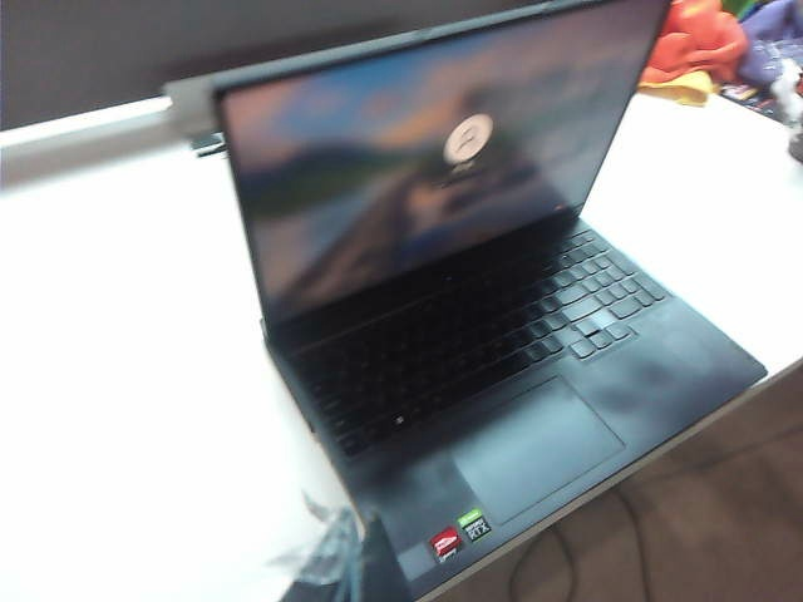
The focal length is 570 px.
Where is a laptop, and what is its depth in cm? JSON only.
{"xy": [478, 358], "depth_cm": 47.9}
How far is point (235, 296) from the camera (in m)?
0.54
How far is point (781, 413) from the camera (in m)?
1.36
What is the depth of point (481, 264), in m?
0.56
